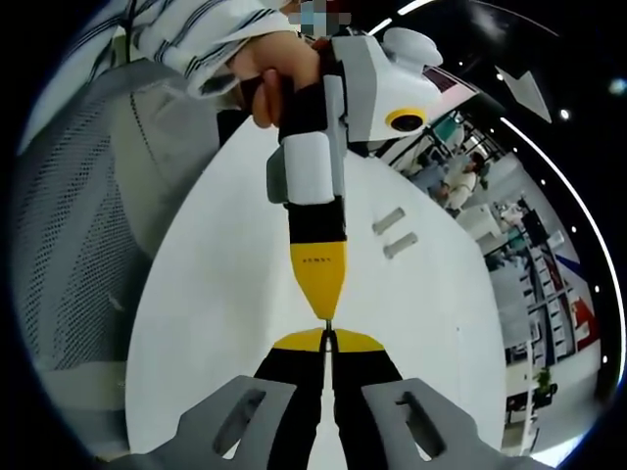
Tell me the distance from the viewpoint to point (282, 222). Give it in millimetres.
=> 274 millimetres
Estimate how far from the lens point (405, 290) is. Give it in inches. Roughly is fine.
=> 14 inches
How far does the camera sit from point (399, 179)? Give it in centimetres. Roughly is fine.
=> 60 centimetres
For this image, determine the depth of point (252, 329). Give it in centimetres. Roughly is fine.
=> 19 centimetres
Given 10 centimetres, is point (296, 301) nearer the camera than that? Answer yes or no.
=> No
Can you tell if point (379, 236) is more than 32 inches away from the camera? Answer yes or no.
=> No
